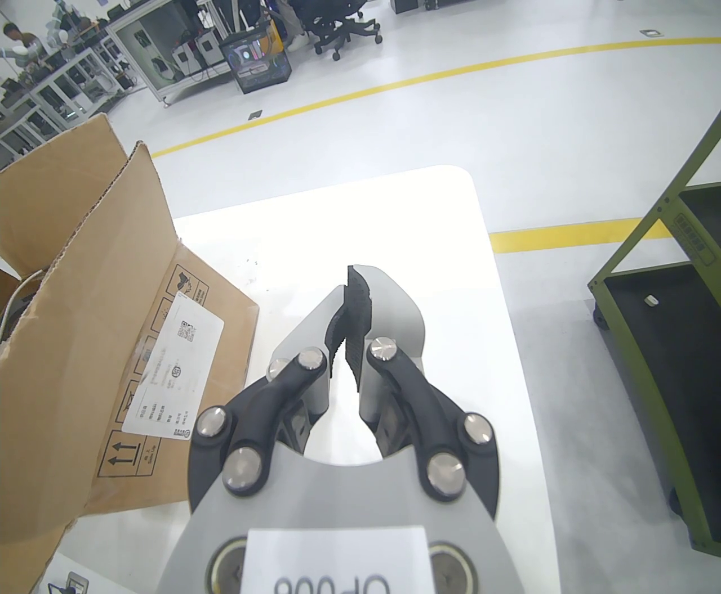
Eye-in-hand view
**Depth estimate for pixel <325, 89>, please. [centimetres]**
206 centimetres

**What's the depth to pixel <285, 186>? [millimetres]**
1578 millimetres

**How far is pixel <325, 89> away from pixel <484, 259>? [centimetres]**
232 centimetres

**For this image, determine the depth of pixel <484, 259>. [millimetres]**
343 millimetres

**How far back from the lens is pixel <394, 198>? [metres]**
0.44 metres

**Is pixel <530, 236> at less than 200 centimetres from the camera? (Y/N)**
Y

